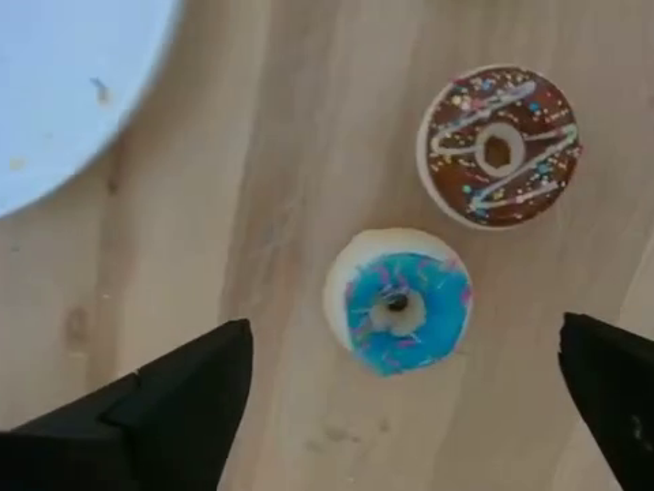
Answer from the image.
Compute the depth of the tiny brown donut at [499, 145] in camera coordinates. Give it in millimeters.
127 millimeters

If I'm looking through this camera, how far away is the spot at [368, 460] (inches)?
7.0 inches

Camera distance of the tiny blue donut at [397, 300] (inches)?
5.5 inches

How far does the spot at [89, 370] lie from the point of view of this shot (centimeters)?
18.2 centimeters

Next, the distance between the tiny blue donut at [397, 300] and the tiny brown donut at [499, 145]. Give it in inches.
2.2 inches

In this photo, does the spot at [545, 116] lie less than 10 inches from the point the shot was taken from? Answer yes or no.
Yes

